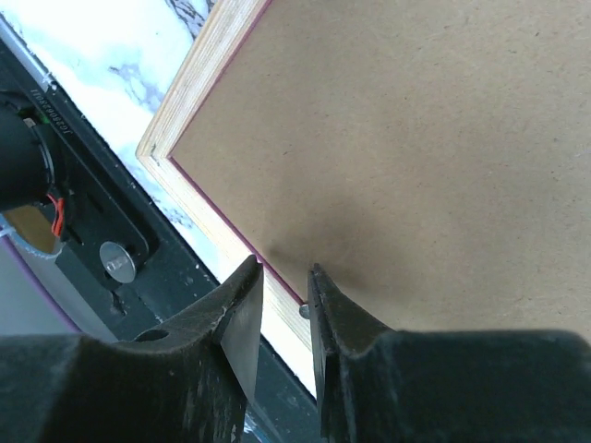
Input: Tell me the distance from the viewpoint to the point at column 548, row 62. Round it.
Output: 10 centimeters.
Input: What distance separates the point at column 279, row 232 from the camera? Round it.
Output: 16 centimeters.
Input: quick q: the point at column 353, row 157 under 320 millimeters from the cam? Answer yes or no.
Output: Yes.
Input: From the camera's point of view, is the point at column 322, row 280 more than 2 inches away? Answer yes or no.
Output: Yes.
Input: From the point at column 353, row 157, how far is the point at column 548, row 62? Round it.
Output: 6 centimeters.
